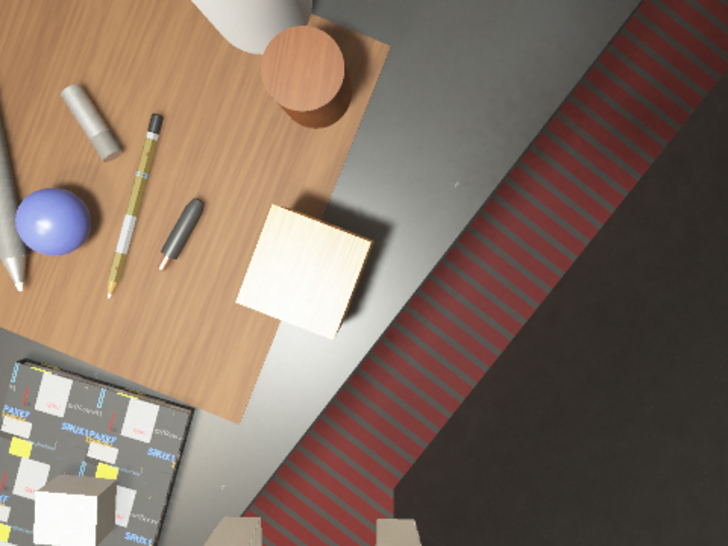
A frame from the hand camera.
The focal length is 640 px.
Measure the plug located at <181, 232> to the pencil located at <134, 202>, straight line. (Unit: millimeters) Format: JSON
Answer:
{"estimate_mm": 38}
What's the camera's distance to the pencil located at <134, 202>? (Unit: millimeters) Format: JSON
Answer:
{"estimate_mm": 423}
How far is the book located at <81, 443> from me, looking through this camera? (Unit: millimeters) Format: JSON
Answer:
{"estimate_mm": 430}
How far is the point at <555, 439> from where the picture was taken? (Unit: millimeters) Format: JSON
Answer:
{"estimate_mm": 847}
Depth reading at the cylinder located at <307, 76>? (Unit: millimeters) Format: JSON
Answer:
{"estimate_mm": 359}
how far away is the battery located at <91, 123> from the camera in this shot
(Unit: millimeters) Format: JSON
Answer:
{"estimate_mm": 414}
